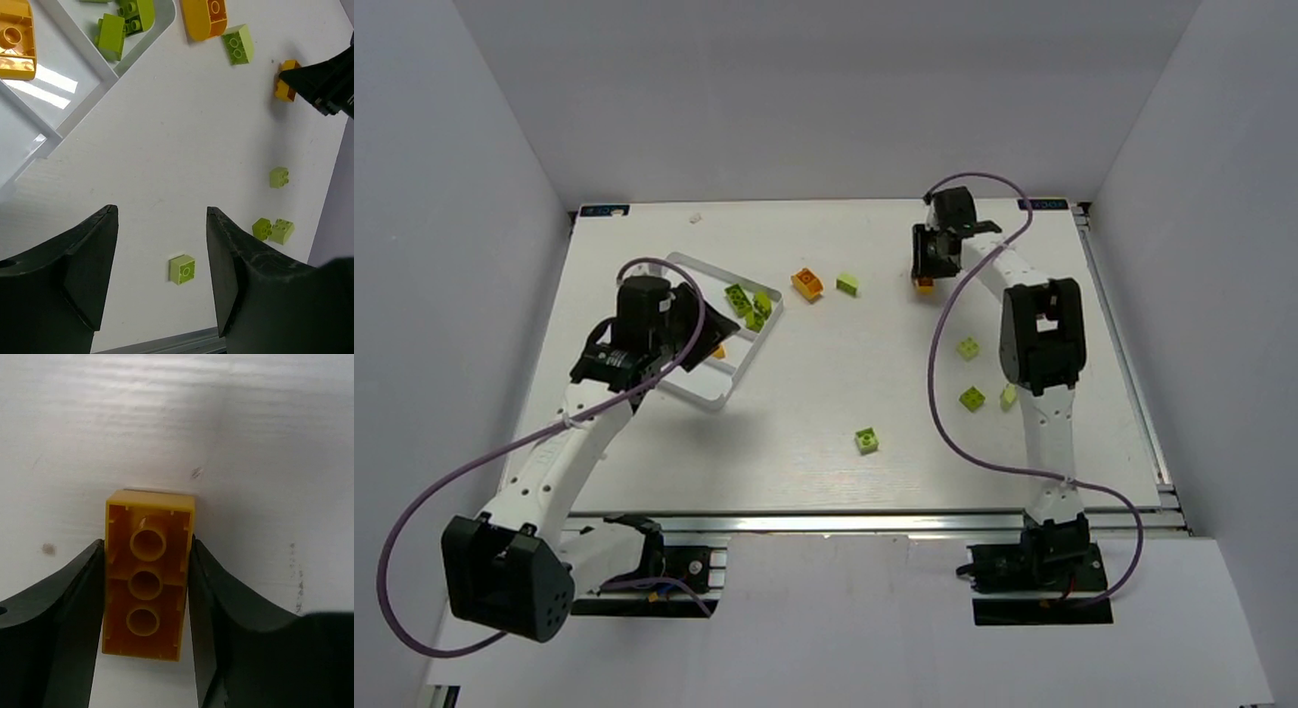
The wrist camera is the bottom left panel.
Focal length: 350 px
- Give me the range from the camera to the orange brick located at (145, 580). [millimetres] A rough figure will do. Digits only.
= 134
